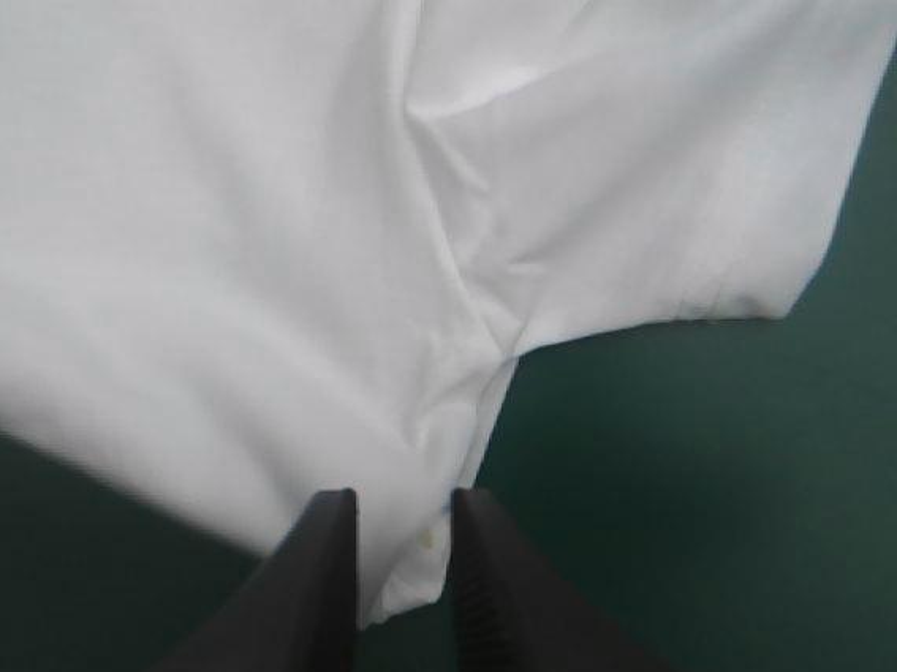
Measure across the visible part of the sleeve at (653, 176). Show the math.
Actual span ≈ 8.4 cm
Edges: (427, 176), (848, 176)
Apparent span = 848 - 427 = 421 px
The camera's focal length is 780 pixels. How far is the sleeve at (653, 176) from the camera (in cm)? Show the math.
Depth = focal length × actual span / apparent span = 780 × 8.4 / 421 = 15.6 cm
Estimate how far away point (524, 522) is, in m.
0.170
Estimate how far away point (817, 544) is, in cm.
16.0
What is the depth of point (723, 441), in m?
0.163
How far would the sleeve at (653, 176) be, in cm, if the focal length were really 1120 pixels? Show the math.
Depth = focal length × actual span / apparent span = 1120 × 8.4 / 421 = 22.3 cm
